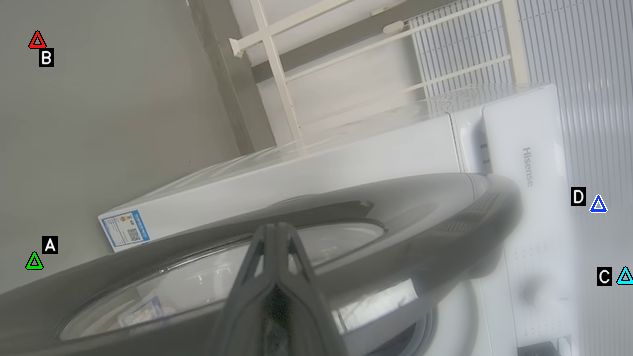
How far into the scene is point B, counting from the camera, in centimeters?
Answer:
66.1
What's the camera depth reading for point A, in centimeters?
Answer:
52.9
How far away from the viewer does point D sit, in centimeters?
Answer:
147.4
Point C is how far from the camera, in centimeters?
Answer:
154.2
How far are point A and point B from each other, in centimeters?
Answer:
49.9
